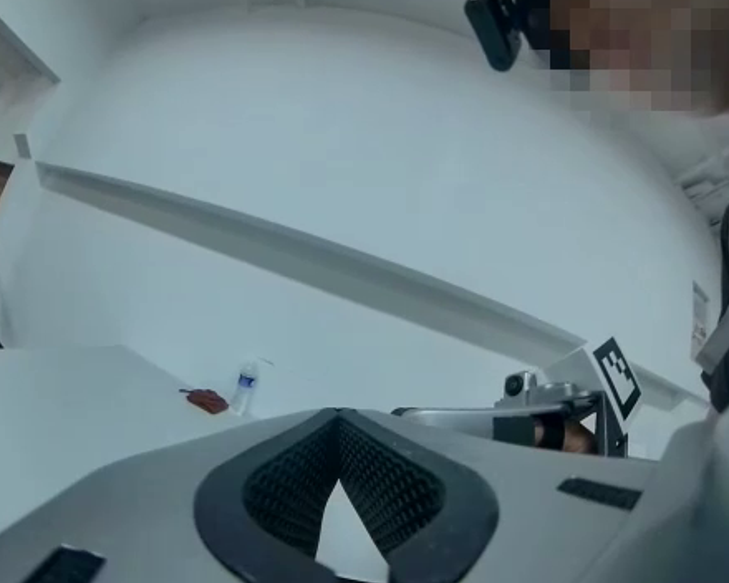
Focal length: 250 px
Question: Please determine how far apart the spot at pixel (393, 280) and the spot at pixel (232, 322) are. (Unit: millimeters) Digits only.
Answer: 630

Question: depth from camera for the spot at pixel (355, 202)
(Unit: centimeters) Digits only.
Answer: 81.3

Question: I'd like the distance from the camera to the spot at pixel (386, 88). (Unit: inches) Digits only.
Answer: 36.2

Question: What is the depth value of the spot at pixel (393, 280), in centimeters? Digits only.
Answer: 92.1

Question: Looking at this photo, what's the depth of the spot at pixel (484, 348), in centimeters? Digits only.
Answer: 91.1

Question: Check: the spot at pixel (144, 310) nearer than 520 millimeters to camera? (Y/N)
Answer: N

